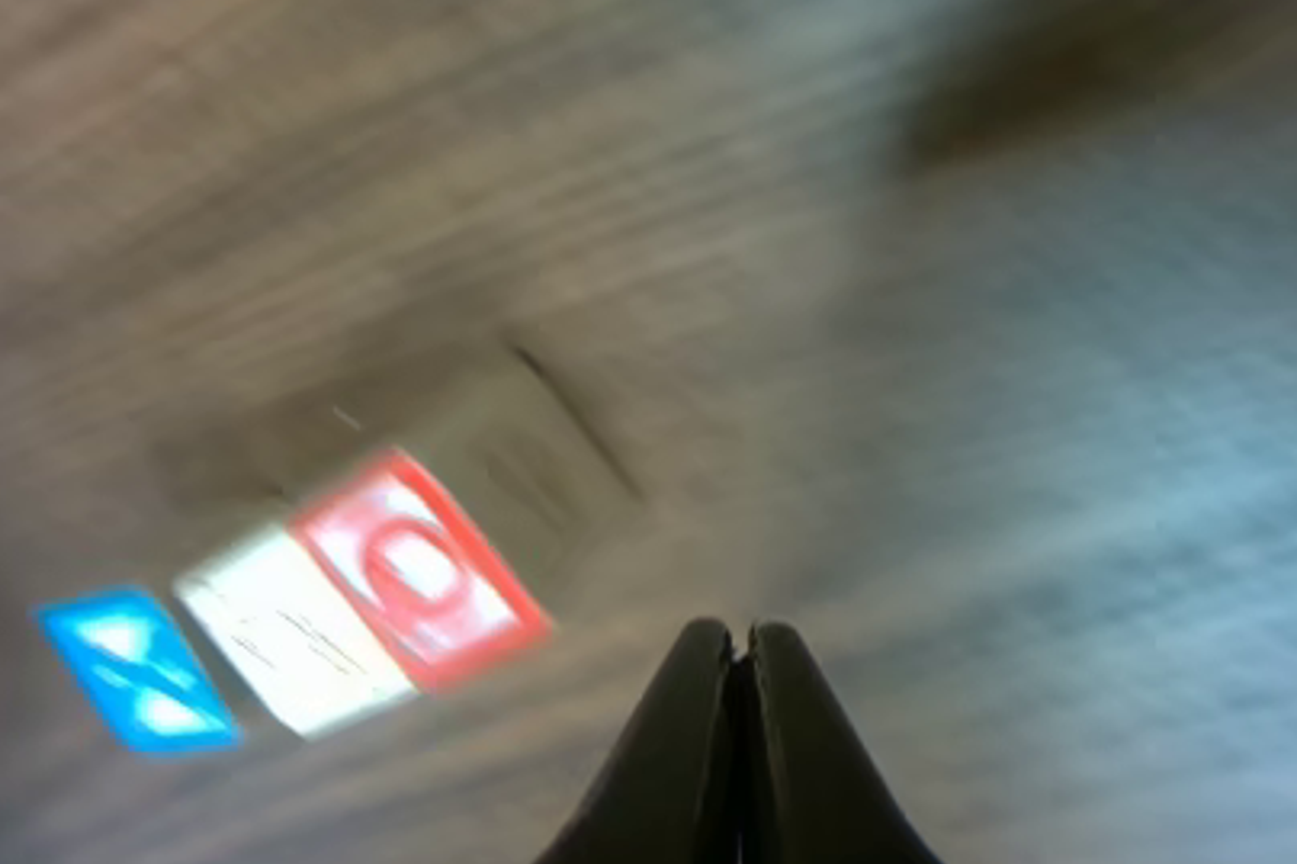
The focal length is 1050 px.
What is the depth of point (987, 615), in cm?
15.1
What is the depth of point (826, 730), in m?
0.071
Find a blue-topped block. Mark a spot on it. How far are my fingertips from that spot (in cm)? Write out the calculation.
Where the fingertips would meet: at (733, 680), depth ≈ 9.5 cm
Blue-topped block: at (113, 634), depth ≈ 17.0 cm
Forward = object depth − fingertip depth = 17.0 − 9.5 = 7.5 cm
Right of the fingertips ≈ -10.2 cm
Down from the fingertips ≈ 2.1 cm
Straight-line distance = √(forward² + right² + down²) = √(7.5² + (-10.2)² + 2.1²) = 12.8 cm
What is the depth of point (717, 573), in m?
0.163
